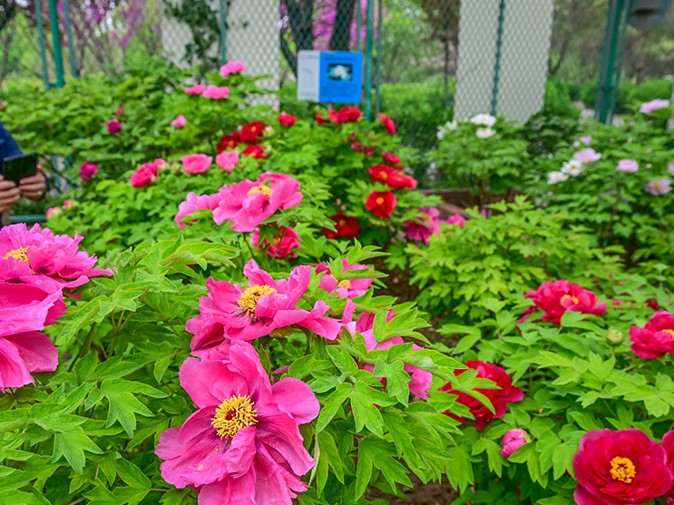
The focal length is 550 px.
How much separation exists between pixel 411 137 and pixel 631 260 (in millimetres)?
3443

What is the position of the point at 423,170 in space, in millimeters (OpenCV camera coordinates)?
(929, -884, 6000)

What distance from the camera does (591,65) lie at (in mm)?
19454

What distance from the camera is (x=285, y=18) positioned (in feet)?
21.2

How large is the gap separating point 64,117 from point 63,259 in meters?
2.94

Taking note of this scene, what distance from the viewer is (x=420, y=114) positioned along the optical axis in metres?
7.27

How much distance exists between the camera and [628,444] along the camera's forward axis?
1.06 metres

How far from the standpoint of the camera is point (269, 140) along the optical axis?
2595 mm

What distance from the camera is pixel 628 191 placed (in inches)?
132

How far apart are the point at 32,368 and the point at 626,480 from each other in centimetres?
101

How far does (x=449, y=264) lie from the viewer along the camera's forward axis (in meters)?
2.21

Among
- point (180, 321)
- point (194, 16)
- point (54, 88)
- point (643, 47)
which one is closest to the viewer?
point (180, 321)

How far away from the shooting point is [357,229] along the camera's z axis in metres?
2.62

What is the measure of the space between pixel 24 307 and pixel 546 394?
1127 mm

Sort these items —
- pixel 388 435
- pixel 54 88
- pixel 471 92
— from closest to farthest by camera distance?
1. pixel 388 435
2. pixel 54 88
3. pixel 471 92

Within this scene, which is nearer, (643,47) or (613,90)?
(613,90)

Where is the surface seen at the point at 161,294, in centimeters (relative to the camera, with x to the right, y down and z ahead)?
(-28, 7, 86)

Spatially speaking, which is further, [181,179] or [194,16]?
[194,16]

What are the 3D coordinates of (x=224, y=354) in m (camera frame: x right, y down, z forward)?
(-0.15, 0.14, 0.72)

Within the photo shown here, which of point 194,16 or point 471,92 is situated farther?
point 471,92

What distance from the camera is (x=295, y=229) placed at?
1.23m

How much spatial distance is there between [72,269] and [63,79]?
4357 millimetres

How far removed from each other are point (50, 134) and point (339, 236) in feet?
6.70
